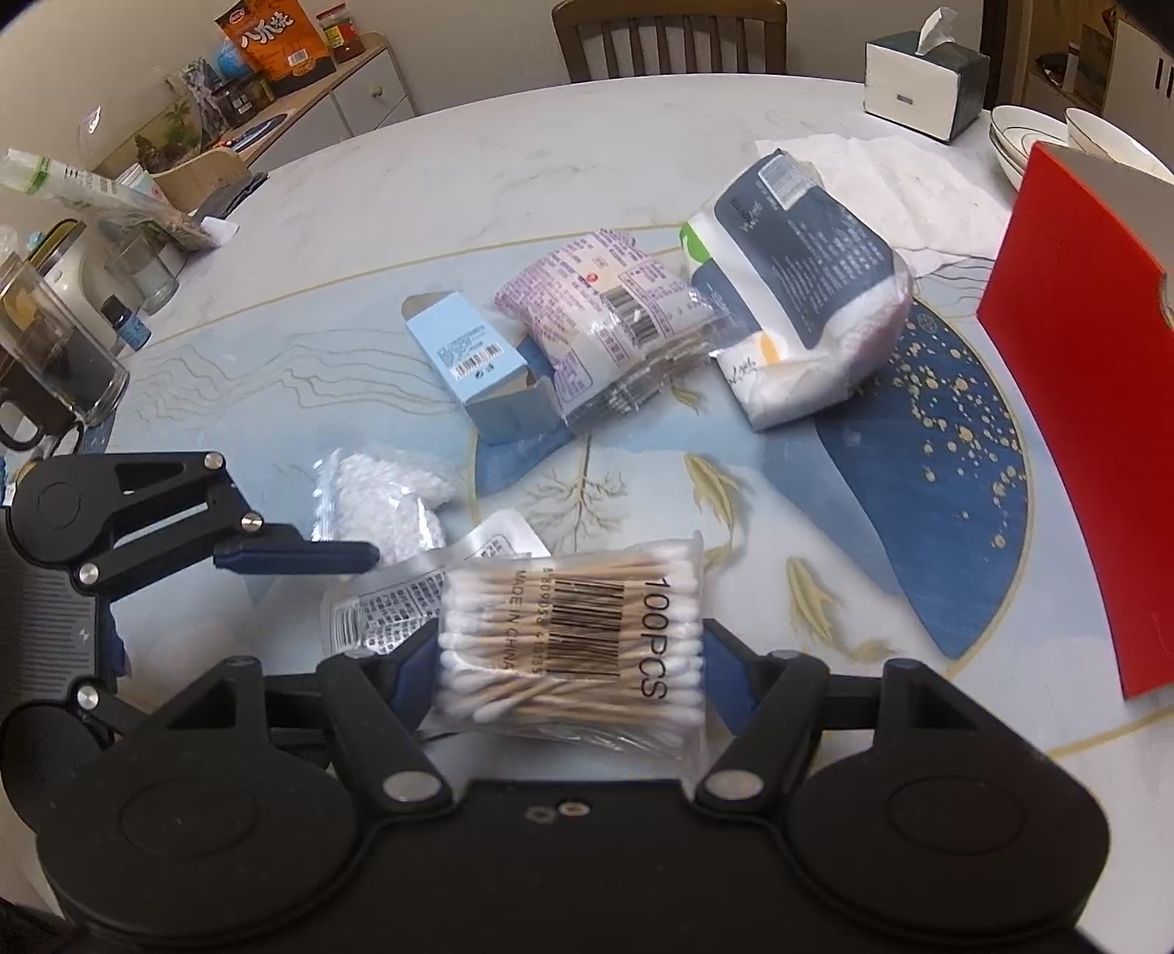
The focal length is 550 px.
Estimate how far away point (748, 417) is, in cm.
21.6
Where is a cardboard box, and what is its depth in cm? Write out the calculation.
Pixel: (507, 402)
Opposite edges: (453, 394), (516, 351)
Size in pixels = √((516 - 453)² + (394 - 351)²) = 76 px
Physical size ≈ 3.1 cm
Depth = focal length × physical size / size in pixels = 550 × 3.1 / 76 = 22.4 cm
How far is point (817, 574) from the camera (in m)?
0.179
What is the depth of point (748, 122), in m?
0.346
